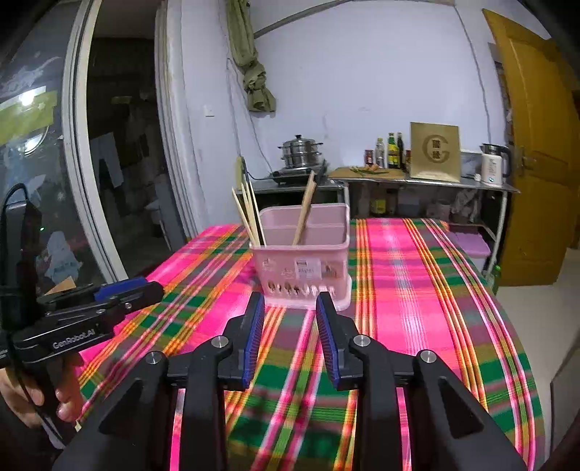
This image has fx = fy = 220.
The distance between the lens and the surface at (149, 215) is 2.67 m.
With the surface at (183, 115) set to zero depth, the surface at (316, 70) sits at 0.26 m.
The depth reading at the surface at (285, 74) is 1.39 m.
